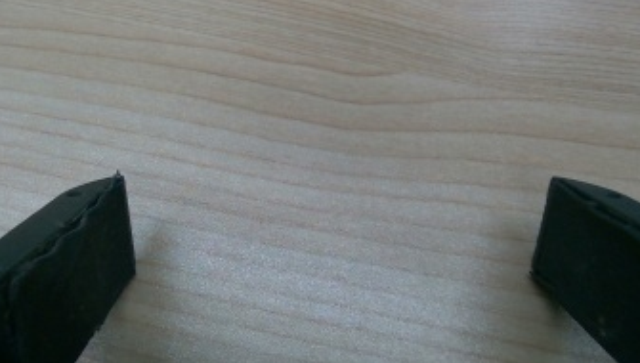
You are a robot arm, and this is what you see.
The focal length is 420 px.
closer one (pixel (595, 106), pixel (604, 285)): Pixel (604, 285)
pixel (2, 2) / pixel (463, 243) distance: 15.8 cm
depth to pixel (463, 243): 10.1 cm
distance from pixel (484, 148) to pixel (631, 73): 5.5 cm
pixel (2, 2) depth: 12.6 cm
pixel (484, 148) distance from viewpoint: 11.2 cm
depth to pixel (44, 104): 11.1 cm
